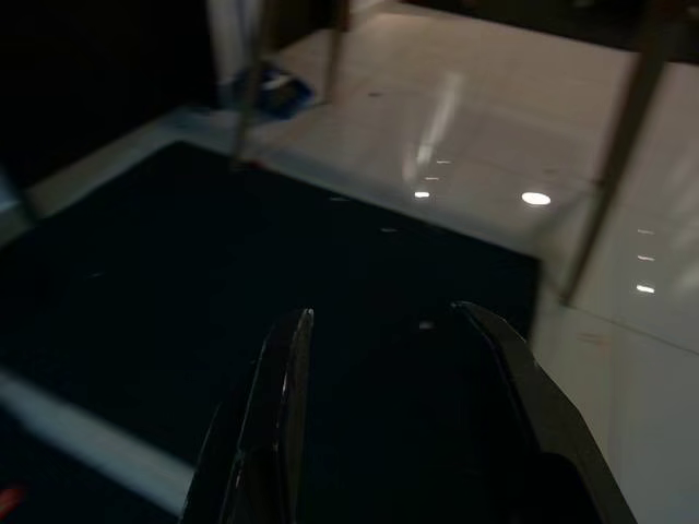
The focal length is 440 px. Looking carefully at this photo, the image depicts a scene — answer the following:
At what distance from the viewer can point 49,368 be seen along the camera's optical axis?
0.924 m

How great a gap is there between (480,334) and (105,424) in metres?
0.966

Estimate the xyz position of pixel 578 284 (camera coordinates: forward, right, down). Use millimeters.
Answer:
(1098, 557, 70)

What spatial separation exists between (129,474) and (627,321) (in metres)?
1.155

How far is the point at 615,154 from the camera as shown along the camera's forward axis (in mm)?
939

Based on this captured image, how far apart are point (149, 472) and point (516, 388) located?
35.93 inches

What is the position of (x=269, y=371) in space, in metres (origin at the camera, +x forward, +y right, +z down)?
(0.081, -0.015, 0.021)

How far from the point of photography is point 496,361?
0.080 m

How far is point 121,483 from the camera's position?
2.628 ft

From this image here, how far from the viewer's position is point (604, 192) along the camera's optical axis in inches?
38.31

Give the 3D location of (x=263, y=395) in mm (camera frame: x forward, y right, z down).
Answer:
(75, -14, 23)

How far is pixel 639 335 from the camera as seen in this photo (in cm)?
108.6

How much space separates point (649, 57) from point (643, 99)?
76mm

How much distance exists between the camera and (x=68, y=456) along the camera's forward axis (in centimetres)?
82.3

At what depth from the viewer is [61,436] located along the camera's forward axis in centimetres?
84.4

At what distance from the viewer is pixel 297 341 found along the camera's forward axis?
0.090m
